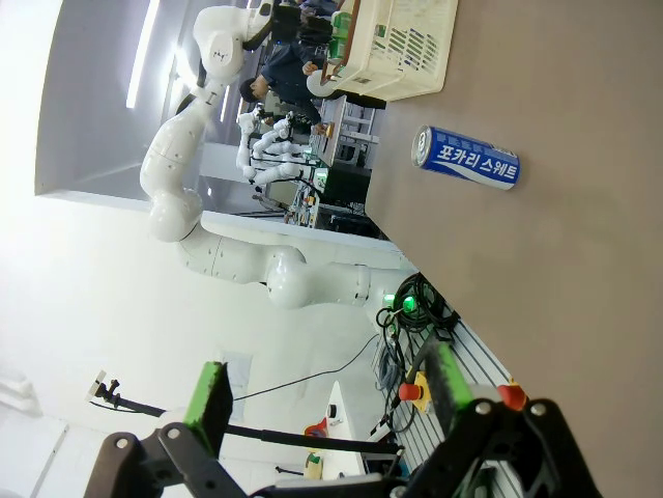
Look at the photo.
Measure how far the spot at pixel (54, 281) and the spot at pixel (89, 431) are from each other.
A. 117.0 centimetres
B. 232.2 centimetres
A
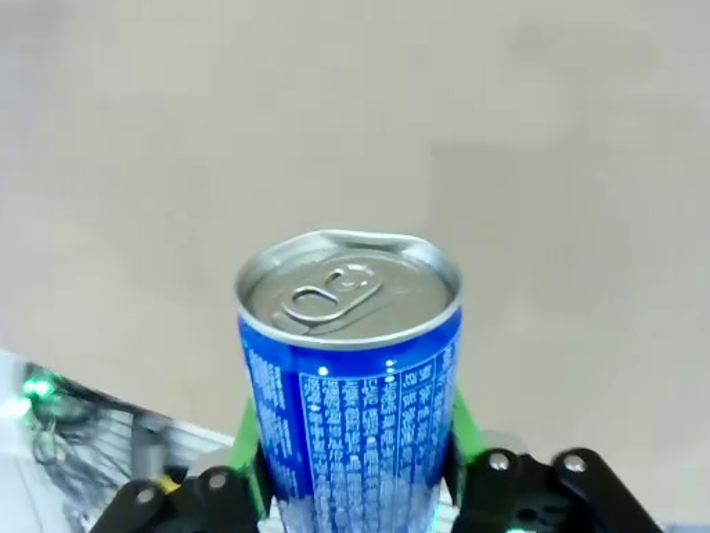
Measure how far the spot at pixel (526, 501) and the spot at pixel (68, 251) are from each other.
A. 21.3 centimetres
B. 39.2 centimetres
B
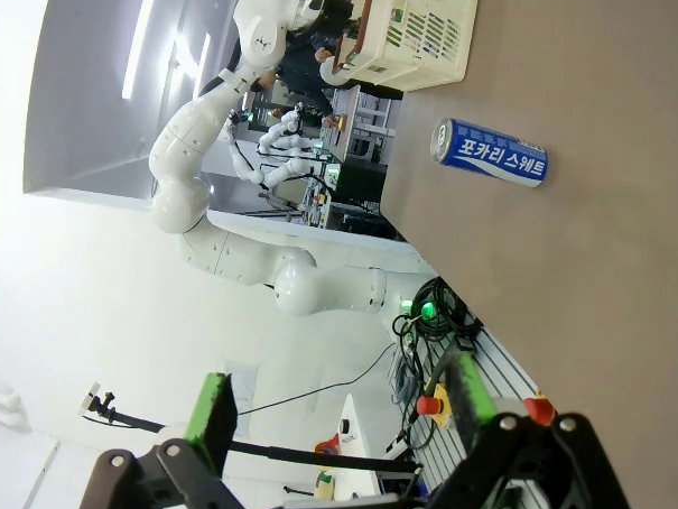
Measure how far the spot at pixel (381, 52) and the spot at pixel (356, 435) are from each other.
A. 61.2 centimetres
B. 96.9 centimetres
B
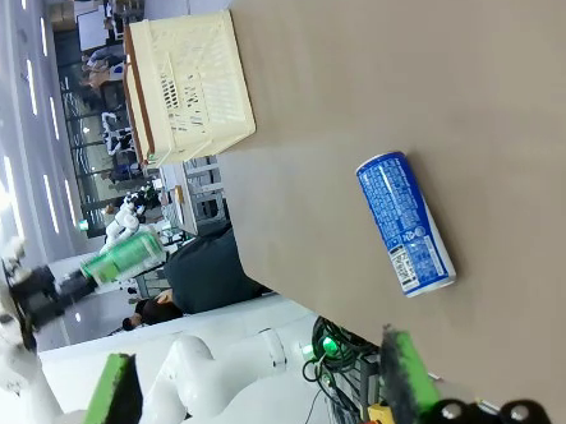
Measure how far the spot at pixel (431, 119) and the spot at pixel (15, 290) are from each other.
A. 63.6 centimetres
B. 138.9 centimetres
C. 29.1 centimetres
A
